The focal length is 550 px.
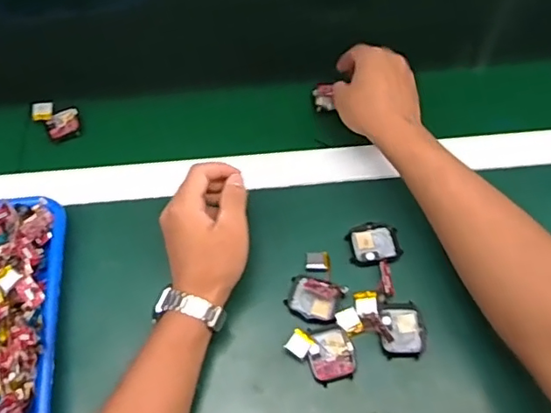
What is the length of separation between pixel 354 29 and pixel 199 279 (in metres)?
0.759

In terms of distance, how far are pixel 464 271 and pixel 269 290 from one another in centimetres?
16.7

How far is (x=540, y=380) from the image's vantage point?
1.328 feet

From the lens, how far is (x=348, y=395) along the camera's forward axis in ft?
1.515

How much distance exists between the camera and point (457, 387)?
0.463 m

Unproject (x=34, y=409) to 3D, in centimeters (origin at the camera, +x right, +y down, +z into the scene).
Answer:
(-18.9, 15.9, 43.8)

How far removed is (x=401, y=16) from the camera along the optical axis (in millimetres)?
1021

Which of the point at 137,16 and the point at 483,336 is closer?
the point at 483,336

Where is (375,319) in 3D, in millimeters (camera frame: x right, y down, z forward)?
(86, 97, 480)

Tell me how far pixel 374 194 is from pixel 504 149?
25.2 cm

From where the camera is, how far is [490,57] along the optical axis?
1003 mm

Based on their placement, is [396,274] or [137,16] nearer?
[396,274]

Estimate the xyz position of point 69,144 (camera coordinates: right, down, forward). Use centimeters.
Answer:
(-22.1, -6.6, 58.5)

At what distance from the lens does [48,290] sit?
47.9 centimetres

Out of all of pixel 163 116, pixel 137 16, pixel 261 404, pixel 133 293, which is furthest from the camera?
pixel 137 16

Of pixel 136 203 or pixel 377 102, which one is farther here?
pixel 136 203

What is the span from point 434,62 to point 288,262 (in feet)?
2.308

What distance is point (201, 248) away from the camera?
449 mm

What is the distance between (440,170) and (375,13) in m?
0.658

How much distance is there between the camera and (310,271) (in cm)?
50.8

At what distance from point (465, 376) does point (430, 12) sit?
0.736 meters

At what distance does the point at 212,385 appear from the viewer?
1.520ft

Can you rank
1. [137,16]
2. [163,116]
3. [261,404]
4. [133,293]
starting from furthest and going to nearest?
1. [137,16]
2. [163,116]
3. [133,293]
4. [261,404]
